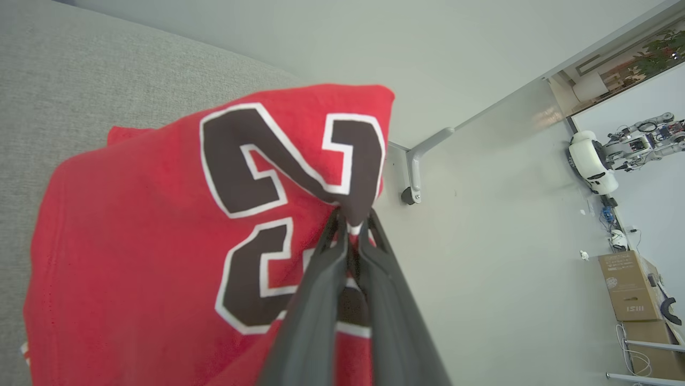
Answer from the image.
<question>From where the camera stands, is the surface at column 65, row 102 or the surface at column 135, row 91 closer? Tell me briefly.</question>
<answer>I'd say the surface at column 65, row 102.</answer>
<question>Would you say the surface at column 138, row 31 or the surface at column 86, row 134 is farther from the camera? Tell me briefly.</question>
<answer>The surface at column 138, row 31, by depth.</answer>
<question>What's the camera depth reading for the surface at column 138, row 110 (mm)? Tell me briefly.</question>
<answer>Roughly 227mm.</answer>
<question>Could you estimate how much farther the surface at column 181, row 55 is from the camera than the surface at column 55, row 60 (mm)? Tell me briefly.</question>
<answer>The surface at column 181, row 55 is farther by 75mm.</answer>
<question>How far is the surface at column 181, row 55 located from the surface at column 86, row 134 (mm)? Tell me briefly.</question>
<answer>Roughly 130mm.</answer>
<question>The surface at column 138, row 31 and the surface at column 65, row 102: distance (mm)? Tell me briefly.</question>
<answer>Just about 113mm.</answer>
